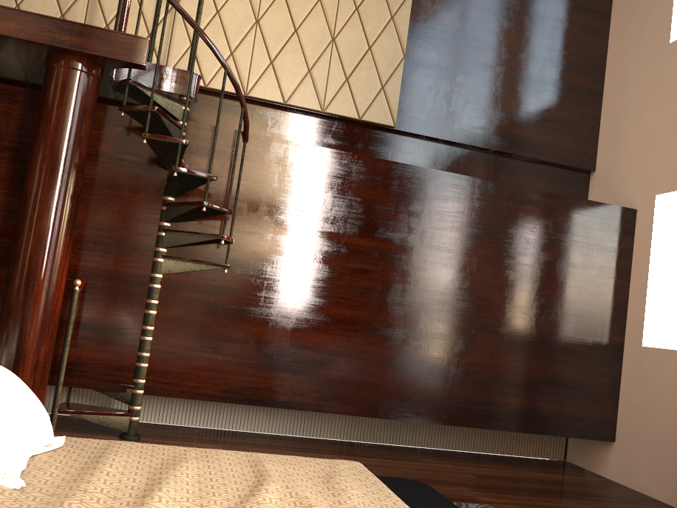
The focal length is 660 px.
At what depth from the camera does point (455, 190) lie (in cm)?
472

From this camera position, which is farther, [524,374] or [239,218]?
[524,374]

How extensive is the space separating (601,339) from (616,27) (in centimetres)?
278

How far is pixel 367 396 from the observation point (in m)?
4.48

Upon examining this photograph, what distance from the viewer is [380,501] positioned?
203 cm

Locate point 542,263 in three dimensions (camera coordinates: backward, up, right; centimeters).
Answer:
(-485, -7, 152)

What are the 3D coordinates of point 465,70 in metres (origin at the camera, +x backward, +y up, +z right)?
(-5.45, 1.53, 1.06)

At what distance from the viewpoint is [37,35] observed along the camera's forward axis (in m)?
3.65

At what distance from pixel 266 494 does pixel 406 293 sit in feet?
9.28

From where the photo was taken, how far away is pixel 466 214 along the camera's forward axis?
4.73 meters

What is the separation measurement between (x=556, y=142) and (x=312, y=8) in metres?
2.34

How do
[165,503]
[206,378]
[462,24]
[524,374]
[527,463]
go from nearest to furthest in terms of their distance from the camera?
1. [165,503]
2. [206,378]
3. [524,374]
4. [527,463]
5. [462,24]

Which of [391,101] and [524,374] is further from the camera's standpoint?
[391,101]

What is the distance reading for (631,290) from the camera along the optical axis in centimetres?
499

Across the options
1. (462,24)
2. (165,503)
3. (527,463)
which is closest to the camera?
(165,503)

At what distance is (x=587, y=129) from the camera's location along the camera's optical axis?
5694 mm

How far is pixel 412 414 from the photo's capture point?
179 inches

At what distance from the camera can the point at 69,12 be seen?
15.4 feet

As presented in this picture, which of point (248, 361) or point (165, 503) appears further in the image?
point (248, 361)

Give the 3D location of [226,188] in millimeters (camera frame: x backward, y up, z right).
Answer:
(-4334, 435, -740)

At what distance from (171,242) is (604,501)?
3202mm

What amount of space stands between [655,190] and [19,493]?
4685mm

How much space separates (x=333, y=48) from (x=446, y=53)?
96 cm
